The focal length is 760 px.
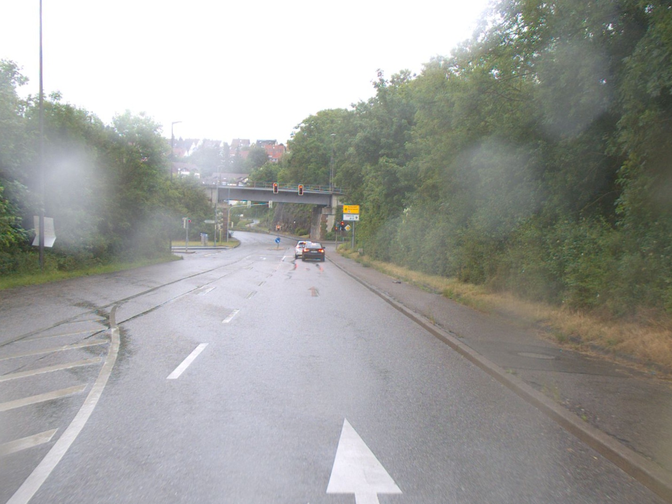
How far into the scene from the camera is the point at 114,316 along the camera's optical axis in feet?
47.5

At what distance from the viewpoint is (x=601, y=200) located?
57.4ft

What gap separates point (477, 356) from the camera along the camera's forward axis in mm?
10050

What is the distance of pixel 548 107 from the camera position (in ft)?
57.4

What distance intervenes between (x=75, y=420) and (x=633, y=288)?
9.77m

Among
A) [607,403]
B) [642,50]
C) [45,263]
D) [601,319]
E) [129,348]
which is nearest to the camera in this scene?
[607,403]

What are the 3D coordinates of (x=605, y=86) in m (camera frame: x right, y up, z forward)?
(5.47, 3.21, 15.48)

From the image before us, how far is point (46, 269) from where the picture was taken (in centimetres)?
2808

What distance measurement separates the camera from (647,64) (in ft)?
40.6

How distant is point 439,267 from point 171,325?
19.4 meters

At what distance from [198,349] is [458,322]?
222 inches

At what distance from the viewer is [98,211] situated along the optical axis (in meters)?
40.5

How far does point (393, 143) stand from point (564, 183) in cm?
3132

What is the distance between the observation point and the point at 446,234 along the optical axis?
29.6 meters

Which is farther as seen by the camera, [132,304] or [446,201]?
[446,201]

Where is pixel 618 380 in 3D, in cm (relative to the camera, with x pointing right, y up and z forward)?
(317, -138, 858)

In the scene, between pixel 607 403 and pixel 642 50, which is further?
pixel 642 50

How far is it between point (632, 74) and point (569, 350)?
4.77 meters

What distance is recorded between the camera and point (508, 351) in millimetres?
10272

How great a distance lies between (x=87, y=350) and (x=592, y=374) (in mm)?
6551

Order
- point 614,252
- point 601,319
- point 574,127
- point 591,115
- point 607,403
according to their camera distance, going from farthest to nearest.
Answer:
point 574,127
point 591,115
point 614,252
point 601,319
point 607,403

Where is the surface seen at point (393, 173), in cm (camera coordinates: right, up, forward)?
(352, 455, 4605)
